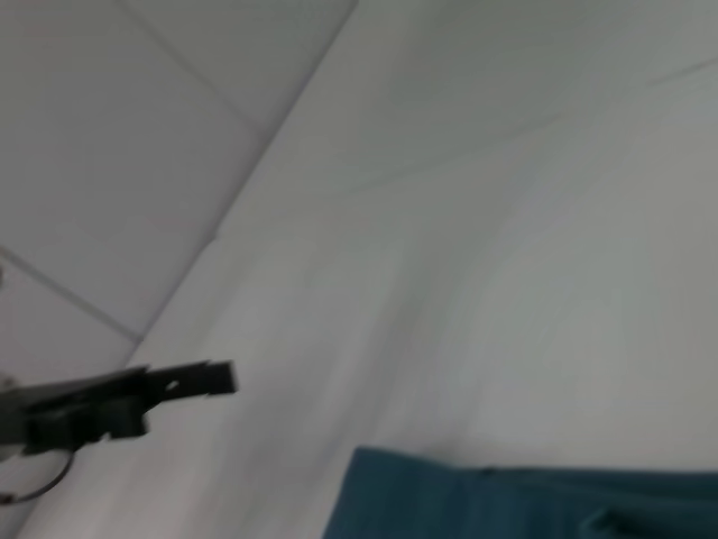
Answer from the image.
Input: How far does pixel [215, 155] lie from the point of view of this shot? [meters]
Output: 1.027 meters
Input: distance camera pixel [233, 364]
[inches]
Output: 26.0 inches
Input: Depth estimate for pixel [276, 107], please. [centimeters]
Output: 109.7 centimeters
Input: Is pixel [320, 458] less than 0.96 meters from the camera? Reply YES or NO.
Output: YES
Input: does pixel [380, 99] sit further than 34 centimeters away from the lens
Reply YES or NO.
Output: YES
